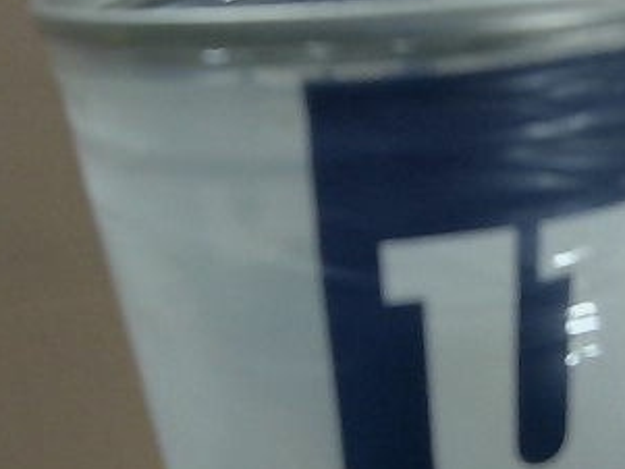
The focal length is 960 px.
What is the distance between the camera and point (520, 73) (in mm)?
143

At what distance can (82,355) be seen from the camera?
265mm

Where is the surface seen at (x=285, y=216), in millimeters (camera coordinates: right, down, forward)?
(-3, -2, 115)

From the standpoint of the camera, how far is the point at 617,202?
0.176m

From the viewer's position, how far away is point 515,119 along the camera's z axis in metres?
0.141

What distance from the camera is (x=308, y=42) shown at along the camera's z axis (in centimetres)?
13.6

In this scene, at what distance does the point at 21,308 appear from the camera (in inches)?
10.31

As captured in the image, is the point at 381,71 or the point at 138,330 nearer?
the point at 381,71

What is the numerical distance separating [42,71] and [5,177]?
1.17 inches

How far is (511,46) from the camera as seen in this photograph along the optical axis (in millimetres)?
143

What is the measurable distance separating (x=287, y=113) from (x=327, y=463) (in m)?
0.044

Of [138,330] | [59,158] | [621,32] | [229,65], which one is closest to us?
[229,65]

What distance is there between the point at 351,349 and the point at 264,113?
3.3 centimetres

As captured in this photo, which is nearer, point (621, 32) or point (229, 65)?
point (229, 65)

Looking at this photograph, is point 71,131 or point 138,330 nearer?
point 138,330

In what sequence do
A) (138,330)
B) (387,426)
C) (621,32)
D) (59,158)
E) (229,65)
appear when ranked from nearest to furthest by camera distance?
(387,426) → (229,65) → (138,330) → (621,32) → (59,158)

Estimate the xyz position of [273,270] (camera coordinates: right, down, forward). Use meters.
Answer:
(-0.005, 0.004, 0.114)

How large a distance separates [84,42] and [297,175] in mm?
65

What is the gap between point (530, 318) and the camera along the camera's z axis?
13.5 cm

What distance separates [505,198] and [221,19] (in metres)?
0.048

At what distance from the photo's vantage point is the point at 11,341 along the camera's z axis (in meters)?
0.261

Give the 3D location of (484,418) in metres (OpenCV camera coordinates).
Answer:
(0.021, 0.022, 0.115)
